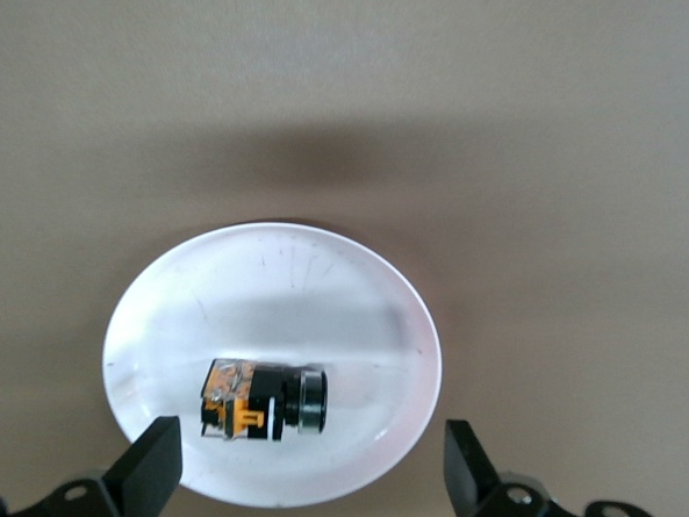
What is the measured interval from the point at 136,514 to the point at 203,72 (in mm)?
182

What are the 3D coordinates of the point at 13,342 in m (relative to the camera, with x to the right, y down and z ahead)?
(-0.187, 0.047, 0.252)

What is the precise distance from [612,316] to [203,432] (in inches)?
9.75

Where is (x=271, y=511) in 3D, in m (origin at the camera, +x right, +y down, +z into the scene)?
(-0.051, 0.175, 0.305)

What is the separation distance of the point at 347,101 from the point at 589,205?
0.143 m

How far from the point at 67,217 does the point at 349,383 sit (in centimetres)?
18.0

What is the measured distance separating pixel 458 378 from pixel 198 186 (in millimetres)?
190

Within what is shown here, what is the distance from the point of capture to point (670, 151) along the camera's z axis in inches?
9.40

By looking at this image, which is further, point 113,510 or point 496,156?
point 496,156

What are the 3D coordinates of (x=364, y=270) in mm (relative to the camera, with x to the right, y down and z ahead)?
(11, 6, 243)

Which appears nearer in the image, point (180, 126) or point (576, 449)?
point (180, 126)

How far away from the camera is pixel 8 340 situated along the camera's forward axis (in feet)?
0.824

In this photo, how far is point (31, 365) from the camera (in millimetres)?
257

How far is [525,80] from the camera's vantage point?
0.728 feet

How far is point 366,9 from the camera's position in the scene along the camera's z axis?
8.16 inches

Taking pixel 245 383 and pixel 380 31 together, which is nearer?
pixel 380 31

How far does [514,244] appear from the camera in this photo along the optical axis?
9.87 inches

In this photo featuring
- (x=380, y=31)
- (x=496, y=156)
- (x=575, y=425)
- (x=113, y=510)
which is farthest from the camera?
(x=575, y=425)

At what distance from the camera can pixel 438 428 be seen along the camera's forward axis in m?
0.290

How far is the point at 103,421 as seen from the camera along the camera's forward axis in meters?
0.273

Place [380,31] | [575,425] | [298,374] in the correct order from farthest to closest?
[575,425]
[298,374]
[380,31]

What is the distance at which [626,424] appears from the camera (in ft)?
0.982

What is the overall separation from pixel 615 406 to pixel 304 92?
0.277 metres
